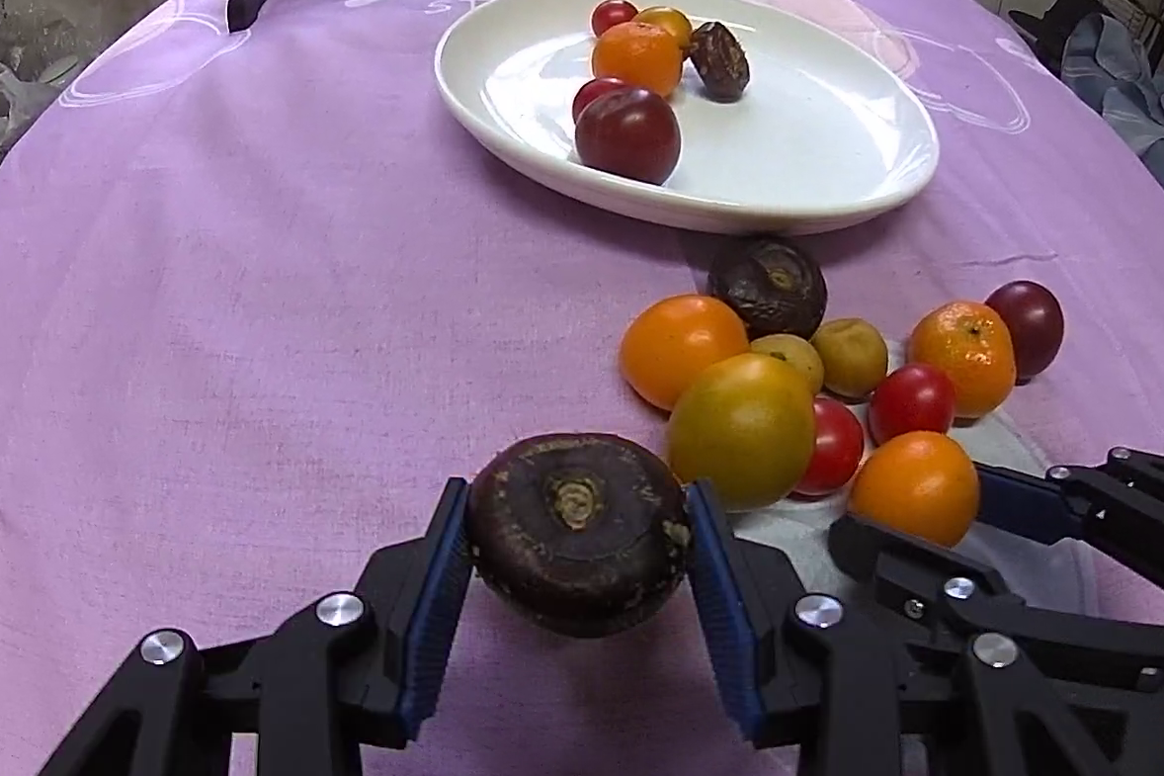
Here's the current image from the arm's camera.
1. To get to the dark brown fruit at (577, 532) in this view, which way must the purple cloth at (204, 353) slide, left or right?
right
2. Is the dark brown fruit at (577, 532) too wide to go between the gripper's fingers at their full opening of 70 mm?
no
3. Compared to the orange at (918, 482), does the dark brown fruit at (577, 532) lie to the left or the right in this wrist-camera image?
left
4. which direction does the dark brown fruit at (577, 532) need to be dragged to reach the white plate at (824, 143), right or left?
right
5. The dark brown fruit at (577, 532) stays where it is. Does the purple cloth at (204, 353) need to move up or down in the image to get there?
down
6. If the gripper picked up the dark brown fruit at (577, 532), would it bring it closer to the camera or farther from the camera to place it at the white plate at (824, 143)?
farther
